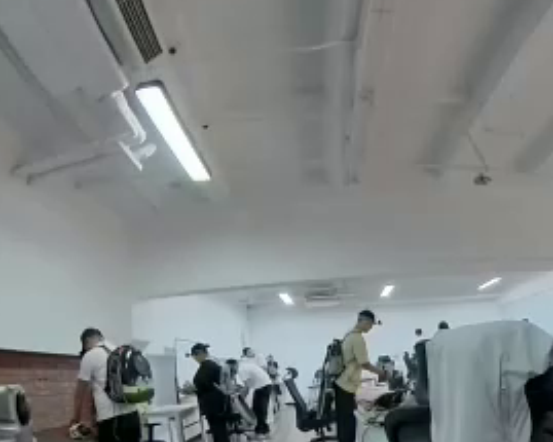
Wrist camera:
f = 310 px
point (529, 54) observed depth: 8 feet
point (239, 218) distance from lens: 15 feet
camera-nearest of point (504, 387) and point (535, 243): point (504, 387)
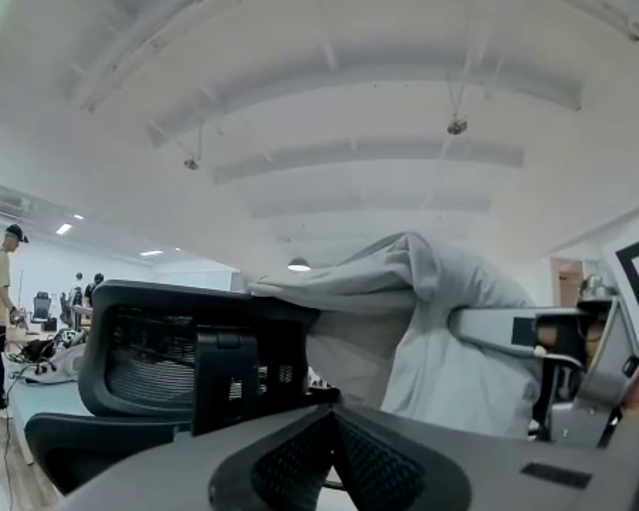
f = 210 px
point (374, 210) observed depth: 16 feet
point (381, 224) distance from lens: 17 feet
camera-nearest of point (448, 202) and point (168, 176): point (168, 176)
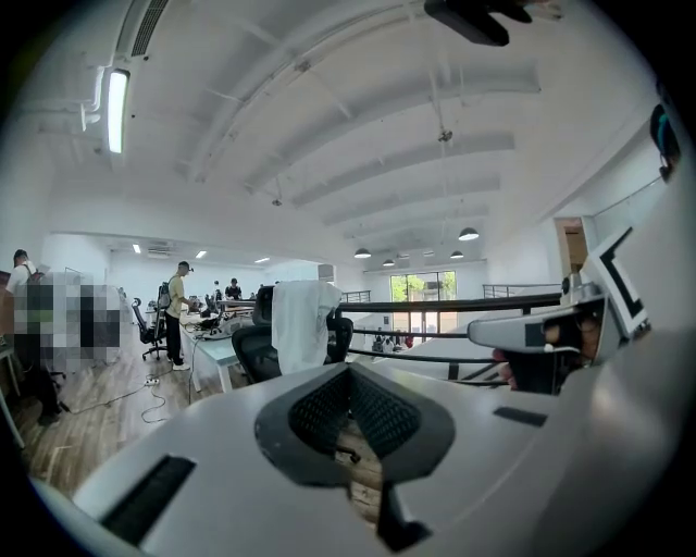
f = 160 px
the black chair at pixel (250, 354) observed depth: 2 feet
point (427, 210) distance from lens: 15 feet
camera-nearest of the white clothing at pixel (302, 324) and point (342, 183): the white clothing at pixel (302, 324)
